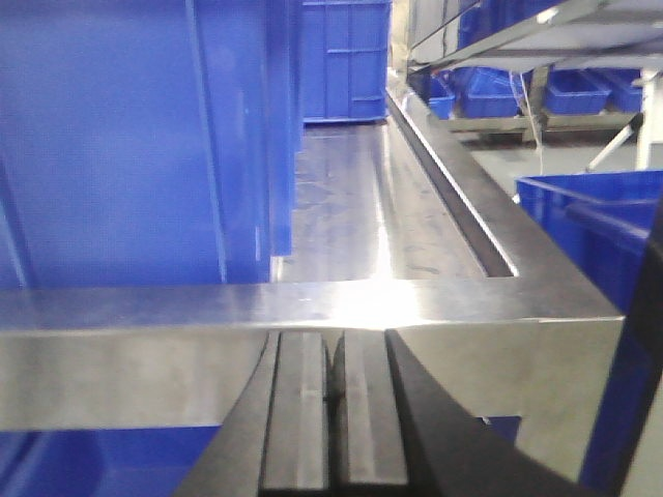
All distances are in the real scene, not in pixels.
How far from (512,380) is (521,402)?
0.018 metres

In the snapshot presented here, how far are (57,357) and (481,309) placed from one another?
0.191 m

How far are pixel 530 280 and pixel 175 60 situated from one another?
19.2 centimetres

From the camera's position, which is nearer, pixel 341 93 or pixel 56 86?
pixel 56 86

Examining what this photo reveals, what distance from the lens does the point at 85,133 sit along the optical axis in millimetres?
235

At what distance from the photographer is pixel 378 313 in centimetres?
22.1

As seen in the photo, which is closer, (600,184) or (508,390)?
(508,390)

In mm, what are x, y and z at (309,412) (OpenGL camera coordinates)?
(-4, -30, -86)

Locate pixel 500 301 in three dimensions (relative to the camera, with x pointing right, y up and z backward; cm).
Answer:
(7.9, -3.2, -23.8)

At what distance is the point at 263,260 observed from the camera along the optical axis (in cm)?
26.7

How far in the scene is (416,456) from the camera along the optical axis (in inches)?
2.90

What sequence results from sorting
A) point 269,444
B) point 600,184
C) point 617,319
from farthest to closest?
point 600,184
point 617,319
point 269,444

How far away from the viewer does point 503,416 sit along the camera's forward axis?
26.5 cm

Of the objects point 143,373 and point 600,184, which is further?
point 600,184

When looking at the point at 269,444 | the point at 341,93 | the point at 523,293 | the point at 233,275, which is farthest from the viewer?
the point at 341,93

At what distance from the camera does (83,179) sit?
24.5cm

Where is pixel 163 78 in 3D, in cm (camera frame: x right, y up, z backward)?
(-7.3, 6.8, -22.5)

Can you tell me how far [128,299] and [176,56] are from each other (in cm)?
11.3

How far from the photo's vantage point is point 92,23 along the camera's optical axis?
0.215 metres

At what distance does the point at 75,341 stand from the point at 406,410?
0.190 metres

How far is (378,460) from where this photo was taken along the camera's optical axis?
0.076 m

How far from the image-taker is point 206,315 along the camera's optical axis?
8.91 inches

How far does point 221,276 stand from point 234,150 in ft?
0.225
